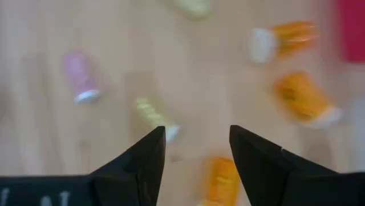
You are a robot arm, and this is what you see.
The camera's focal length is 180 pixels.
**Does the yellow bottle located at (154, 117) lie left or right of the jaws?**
Left.

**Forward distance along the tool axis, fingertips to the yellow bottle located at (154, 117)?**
0.137 m.

